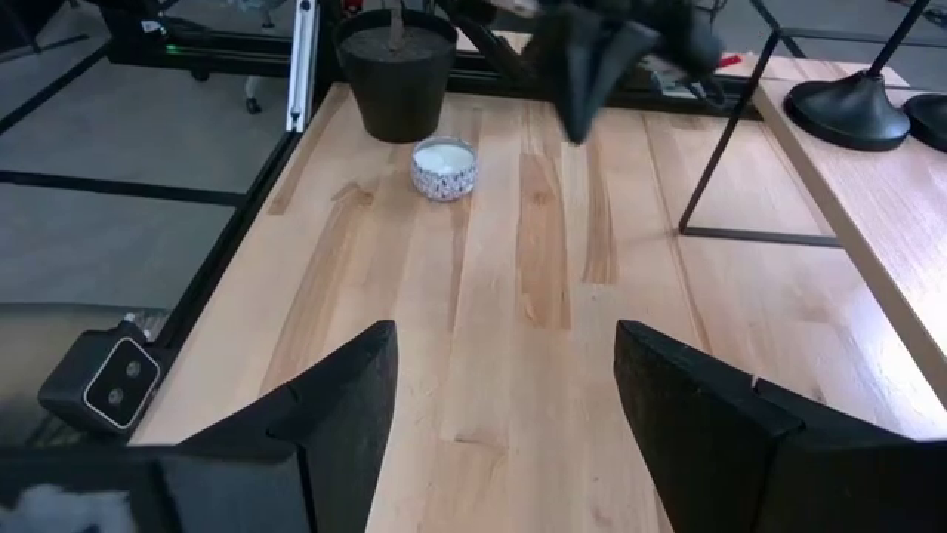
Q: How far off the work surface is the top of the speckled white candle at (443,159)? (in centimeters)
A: 3.5cm
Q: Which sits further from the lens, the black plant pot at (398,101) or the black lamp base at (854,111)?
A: the black plant pot
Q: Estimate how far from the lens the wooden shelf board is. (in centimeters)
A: 24.3cm
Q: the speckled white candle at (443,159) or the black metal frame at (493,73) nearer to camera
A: the speckled white candle
